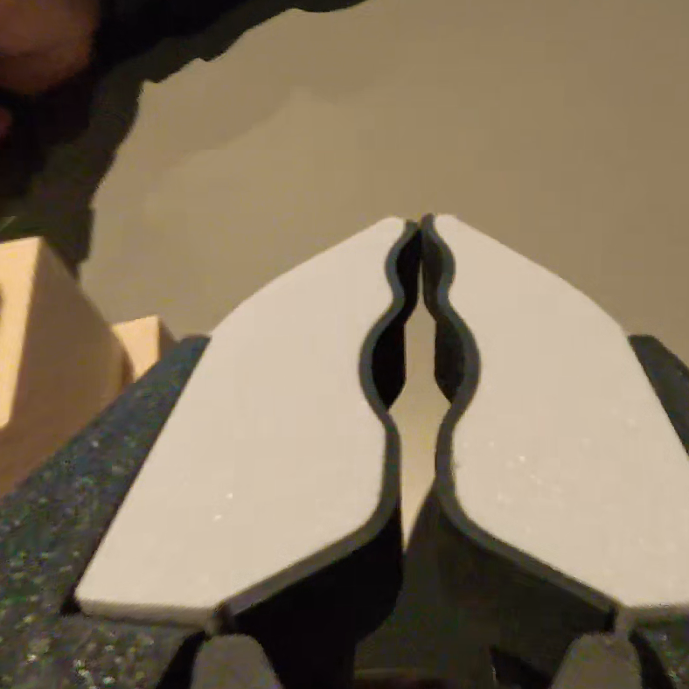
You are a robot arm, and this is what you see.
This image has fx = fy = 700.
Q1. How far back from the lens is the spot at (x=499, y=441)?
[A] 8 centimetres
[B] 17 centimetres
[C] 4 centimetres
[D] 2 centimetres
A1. [A] 8 centimetres

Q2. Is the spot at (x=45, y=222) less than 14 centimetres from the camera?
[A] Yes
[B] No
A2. [B] No

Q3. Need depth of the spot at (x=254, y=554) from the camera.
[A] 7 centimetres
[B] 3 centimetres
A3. [A] 7 centimetres

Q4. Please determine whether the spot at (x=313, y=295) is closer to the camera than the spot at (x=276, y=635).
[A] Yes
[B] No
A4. [B] No

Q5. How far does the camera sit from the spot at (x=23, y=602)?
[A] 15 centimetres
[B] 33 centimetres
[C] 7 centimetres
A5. [C] 7 centimetres

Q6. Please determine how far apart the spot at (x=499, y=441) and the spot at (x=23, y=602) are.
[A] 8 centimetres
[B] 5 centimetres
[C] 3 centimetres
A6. [B] 5 centimetres

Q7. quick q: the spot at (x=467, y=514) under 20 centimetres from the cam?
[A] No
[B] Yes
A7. [B] Yes

